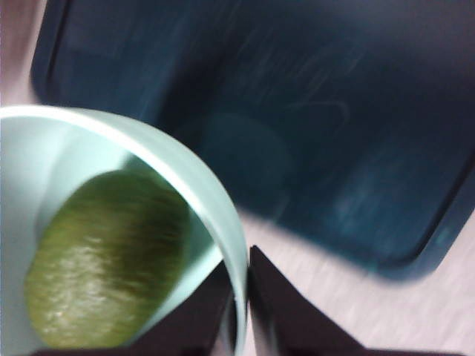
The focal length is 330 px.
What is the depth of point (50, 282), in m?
0.12
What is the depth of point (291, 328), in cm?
7.2
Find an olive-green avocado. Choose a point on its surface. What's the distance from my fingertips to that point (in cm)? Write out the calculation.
Where the fingertips would meet: at (246, 257), depth ≈ 12.3 cm
Olive-green avocado: at (105, 256), depth ≈ 12.3 cm
Forward = object depth - fingertip depth = 12.3 - 12.3 = 0.0 cm
Right of the fingertips ≈ -5.2 cm
Down from the fingertips ≈ -0.1 cm
Total distance = √(forward² + right² + down²) = √(0.0² + (-5.2)² + (-0.1)²) = 5.2 cm
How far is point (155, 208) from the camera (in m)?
0.14
